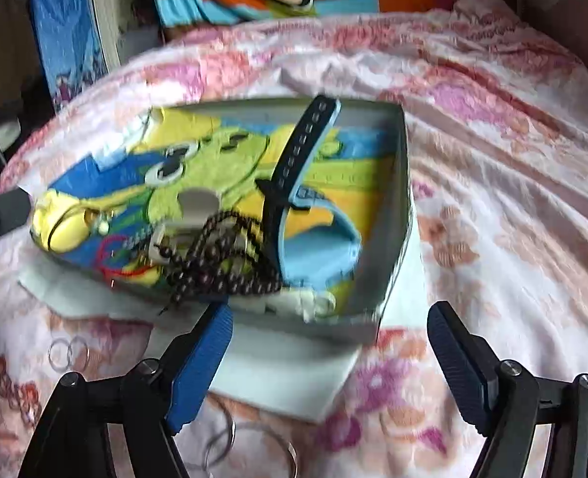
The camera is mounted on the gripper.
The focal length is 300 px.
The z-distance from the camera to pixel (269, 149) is 29.8 cm.
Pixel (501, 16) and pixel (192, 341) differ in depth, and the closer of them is pixel (192, 341).
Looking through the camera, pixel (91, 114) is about 39.2 cm away.
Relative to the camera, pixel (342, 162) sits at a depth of 26.6 cm.
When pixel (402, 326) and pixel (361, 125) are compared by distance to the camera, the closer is pixel (402, 326).
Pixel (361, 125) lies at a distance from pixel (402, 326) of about 21.9 cm.
